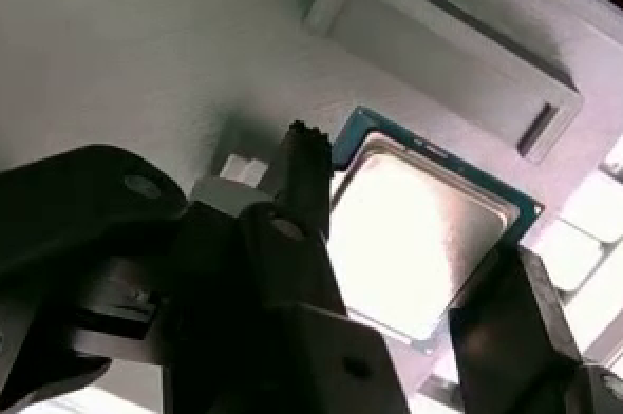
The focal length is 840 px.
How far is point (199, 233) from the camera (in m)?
0.12
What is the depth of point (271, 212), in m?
0.12
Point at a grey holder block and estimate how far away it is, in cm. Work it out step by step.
Position in the image: (376, 13)
Opposite edges: (424, 91), (468, 17)
Size in pixels = sqrt((468 - 424)^2 + (91 - 17)^2) = 86 px
Real size ≈ 1.7 cm
Depth = focal length * real size / size in pixels = 840 * 1.7 / 86 = 16.6 cm
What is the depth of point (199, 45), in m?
0.18
